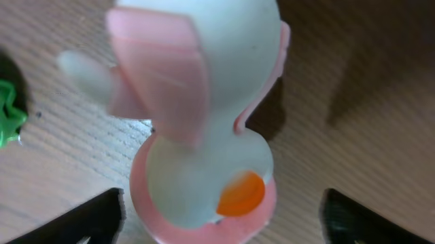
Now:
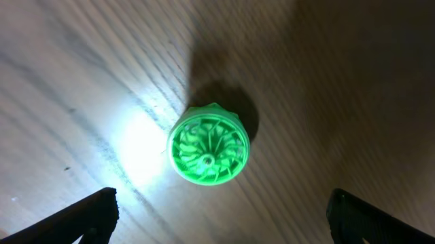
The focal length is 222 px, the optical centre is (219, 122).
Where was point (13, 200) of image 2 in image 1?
out of view
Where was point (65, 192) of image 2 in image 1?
out of view
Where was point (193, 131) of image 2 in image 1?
out of view
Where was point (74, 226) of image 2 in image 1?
on the gripper
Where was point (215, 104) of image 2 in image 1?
out of view
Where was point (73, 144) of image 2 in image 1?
out of view
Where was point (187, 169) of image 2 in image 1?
out of view
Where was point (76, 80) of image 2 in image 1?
out of view
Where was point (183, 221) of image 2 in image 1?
[43, 206]
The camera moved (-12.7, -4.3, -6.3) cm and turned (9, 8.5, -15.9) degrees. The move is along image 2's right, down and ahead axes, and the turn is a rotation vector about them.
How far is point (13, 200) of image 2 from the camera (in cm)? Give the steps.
In image 1: out of view, so can't triangulate
Estimated depth: about 17.9 cm
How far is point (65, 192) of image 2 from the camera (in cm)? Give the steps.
In image 1: out of view, so can't triangulate
Estimated depth: about 17.6 cm
